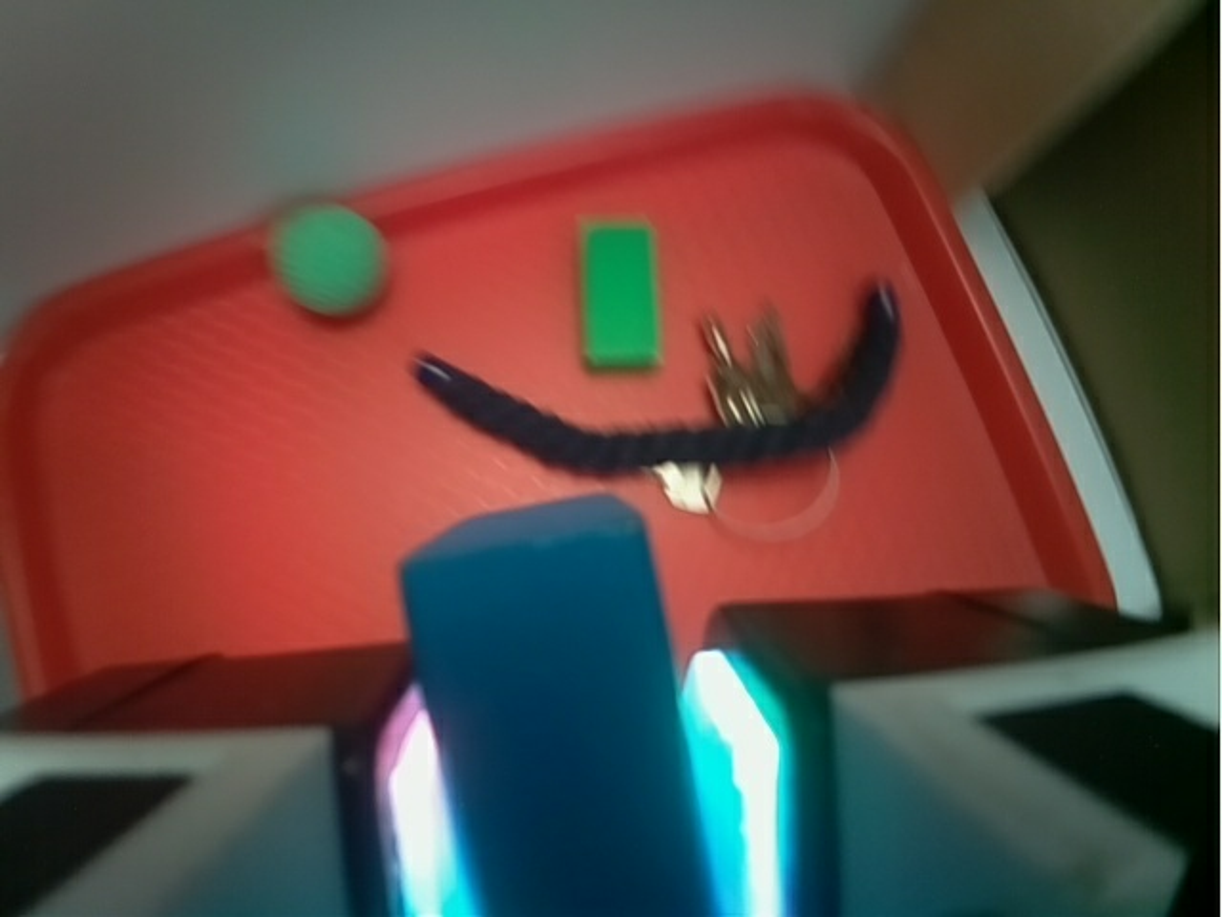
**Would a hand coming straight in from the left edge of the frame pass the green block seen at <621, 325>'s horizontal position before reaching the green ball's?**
no

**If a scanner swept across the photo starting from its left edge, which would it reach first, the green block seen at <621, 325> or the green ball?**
the green ball

